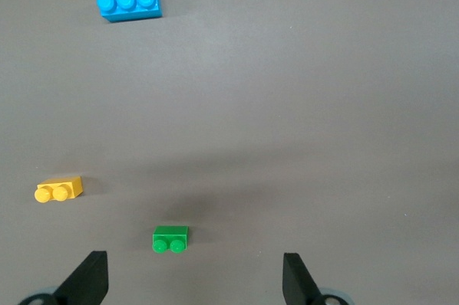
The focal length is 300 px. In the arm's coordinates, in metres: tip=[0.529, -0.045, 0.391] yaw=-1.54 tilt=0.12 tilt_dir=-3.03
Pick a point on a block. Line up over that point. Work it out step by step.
Block: pixel (125, 5)
Going straight down, the gripper lands at: (208, 136)
Offset right in the picture: about -0.123 m
Offset up in the picture: about 0.219 m
Picture right, in the arm's axes = (cos(yaw), sin(yaw)) = (cos(-1.54), sin(-1.54)) = (0.031, -1.000)
Picture up, in the arm's axes = (-sin(yaw), cos(yaw)) = (1.000, 0.031)
Move = offset right * picture right + offset up * picture up = -0.123 * (0.031, -1.000) + 0.219 * (1.000, 0.031) = (0.215, 0.130) m
Target = tip + move = (0.529, -0.045) + (0.215, 0.130) = (0.744, 0.085) m
Length of the move = sqrt(0.215^2 + 0.130^2) = 0.251 m
Already lined up (within 0.02 m)? 0.251 >= 0.02, so no
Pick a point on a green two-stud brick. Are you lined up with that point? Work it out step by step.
Green two-stud brick: pixel (171, 238)
Going straight down, the gripper lands at: (208, 136)
Offset right in the picture: about -0.072 m
Offset up in the picture: about -0.181 m
Picture right, in the arm's axes = (cos(yaw), sin(yaw)) = (cos(-1.54), sin(-1.54)) = (0.031, -1.000)
Picture up, in the arm's axes = (-sin(yaw), cos(yaw)) = (1.000, 0.031)
Move = offset right * picture right + offset up * picture up = -0.072 * (0.031, -1.000) + (-0.181) * (1.000, 0.031) = (-0.183, 0.066) m
Target = tip + move = (0.529, -0.045) + (-0.183, 0.066) = (0.346, 0.021) m
Length of the move = sqrt((-0.183)^2 + 0.066^2) = 0.195 m
Lined up (within 0.02 m)? 0.195 >= 0.02, so no
